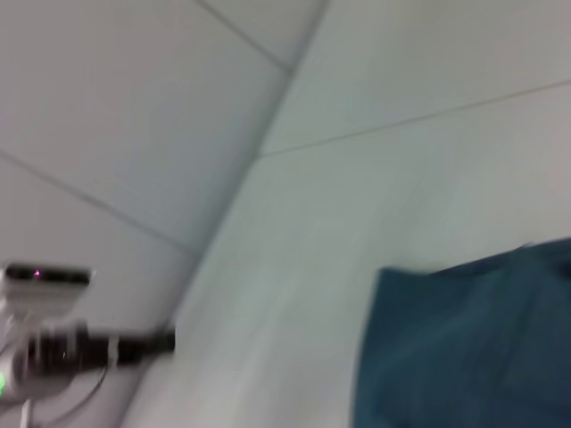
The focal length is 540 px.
Would the spot at (x=384, y=27) be farther from the viewpoint than the spot at (x=202, y=225)?
Answer:
No.
Would the spot at (x=450, y=233) be farther from the viewpoint than the spot at (x=217, y=185)?
Answer:
No.
Would the spot at (x=485, y=116) be farther from the viewpoint than the spot at (x=102, y=46)?
Answer:
No.
need distance the spot at (x=102, y=46) to the spot at (x=202, y=225)
Report lengths in m. Reply in plain English.
Answer:
Close to 0.355 metres.
What depth would a depth sensor at the camera report for the spot at (x=304, y=81)? Report lengths in m. Reply in plain English.
Answer:
About 0.962 metres from the camera.
